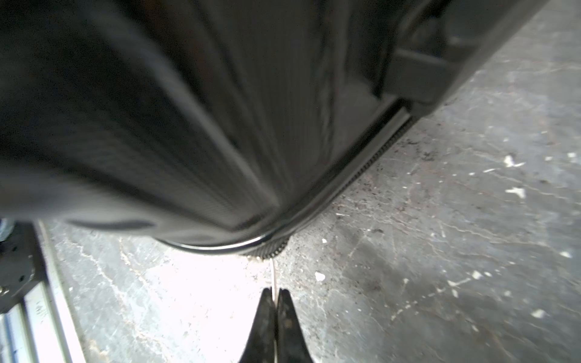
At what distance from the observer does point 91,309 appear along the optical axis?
0.649 feet

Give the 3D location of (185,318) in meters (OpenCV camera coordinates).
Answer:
(-0.085, 0.112, 0.179)

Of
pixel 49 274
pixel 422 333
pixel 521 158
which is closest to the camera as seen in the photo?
pixel 422 333

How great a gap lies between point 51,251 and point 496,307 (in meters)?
0.417

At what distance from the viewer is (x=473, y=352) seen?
137mm

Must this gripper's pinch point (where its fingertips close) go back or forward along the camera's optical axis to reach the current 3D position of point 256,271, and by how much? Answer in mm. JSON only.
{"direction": "forward", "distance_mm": 84}

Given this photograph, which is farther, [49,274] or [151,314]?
[49,274]

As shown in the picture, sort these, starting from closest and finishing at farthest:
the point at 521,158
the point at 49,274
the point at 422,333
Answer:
the point at 422,333 → the point at 521,158 → the point at 49,274

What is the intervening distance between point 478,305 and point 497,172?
0.101m

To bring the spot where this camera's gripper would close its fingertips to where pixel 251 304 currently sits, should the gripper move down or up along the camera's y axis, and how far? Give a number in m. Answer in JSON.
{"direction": "down", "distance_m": 0.046}

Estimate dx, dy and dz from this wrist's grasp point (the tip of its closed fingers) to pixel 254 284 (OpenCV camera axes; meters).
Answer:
(-0.024, 0.033, 0.081)

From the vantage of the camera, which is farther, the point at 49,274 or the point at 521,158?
the point at 49,274

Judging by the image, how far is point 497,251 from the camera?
152 mm

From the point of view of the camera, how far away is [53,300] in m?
0.208

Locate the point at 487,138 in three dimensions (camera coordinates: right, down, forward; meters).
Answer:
(0.182, -0.036, 0.180)

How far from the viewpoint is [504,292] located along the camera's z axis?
14.4 centimetres

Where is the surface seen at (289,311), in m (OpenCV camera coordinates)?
(0.003, 0.046, 0.077)

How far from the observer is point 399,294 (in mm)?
155

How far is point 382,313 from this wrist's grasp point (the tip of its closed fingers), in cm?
10.4

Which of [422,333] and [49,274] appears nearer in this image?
[422,333]

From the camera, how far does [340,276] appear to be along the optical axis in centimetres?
16.6

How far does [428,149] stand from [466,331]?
0.133 m

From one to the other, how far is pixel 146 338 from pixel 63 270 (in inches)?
4.97

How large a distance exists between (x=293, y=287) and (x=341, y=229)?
0.062 m

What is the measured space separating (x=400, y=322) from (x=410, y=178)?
10.7cm

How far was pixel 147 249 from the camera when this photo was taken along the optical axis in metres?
0.206

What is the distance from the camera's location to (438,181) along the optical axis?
0.577 feet
